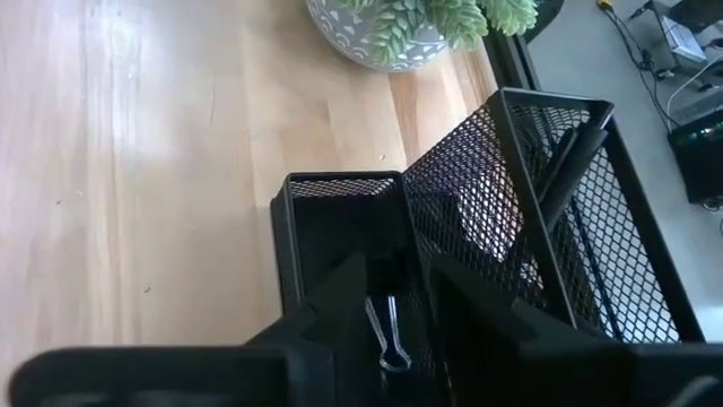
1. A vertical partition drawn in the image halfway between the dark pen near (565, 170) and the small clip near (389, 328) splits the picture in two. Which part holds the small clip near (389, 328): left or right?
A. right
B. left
B.
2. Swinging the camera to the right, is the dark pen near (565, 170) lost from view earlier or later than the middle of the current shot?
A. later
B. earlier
A.
